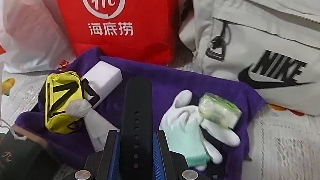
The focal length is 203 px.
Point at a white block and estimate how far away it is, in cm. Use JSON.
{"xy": [104, 76], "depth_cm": 34.2}
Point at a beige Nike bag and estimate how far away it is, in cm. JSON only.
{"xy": [273, 48], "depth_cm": 25.5}
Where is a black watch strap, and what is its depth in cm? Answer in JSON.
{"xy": [136, 140], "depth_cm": 12.3}
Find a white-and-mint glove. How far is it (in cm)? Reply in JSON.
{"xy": [184, 124], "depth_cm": 26.5}
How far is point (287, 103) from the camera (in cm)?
27.8
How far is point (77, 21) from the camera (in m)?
0.39
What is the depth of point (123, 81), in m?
0.38
